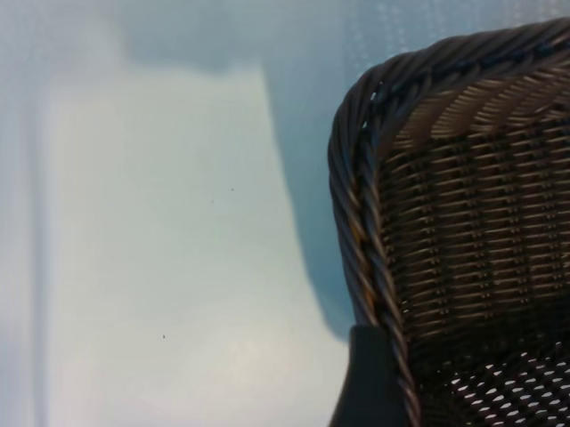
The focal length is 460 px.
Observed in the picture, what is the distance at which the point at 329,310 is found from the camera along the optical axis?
248 mm

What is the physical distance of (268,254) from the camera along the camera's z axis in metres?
0.235

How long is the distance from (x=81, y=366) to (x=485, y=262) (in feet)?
0.700

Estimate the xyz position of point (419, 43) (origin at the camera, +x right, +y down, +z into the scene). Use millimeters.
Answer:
(62, -77, 223)

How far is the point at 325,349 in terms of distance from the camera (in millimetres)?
252

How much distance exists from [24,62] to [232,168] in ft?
0.330

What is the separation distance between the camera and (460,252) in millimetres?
239

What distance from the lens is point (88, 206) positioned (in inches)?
8.57

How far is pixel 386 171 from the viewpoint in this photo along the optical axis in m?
0.225

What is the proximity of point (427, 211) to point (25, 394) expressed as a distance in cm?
22.1

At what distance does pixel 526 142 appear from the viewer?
22.8 cm

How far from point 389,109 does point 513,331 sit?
0.493ft

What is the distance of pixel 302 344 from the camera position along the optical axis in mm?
249

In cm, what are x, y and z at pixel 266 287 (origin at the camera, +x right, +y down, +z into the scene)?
(-1.2, 4.5, 23.9)

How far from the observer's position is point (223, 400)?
0.249 metres

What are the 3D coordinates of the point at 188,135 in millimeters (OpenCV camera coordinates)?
(-48, -31, 218)

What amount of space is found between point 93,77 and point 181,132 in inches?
1.75
